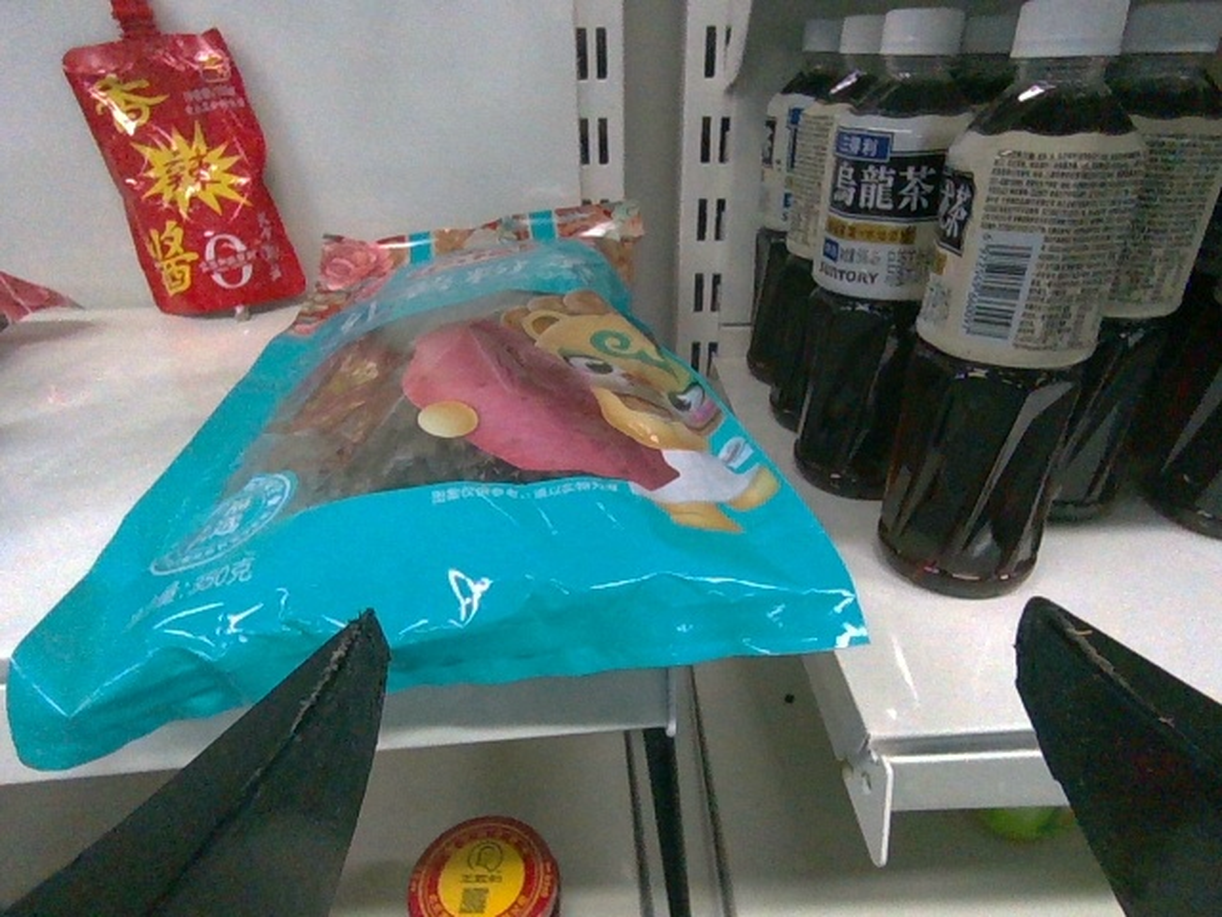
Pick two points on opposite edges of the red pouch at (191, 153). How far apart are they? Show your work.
Actual size ~ 9.0 cm
Opposite edges: (116, 184), (258, 127)
Size in the image = sqrt((258 - 116)**2 + (184 - 127)**2) = 153 px
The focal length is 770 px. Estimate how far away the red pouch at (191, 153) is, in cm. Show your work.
Depth = focal length * actual size / size in the image = 770 * 9.0 / 153 = 45.3 cm
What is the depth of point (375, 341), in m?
0.32
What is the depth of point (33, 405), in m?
0.38
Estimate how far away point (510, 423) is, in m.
0.24
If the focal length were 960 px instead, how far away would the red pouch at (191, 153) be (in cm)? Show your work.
Depth = focal length * actual size / size in the image = 960 * 9.0 / 153 = 56.5 cm
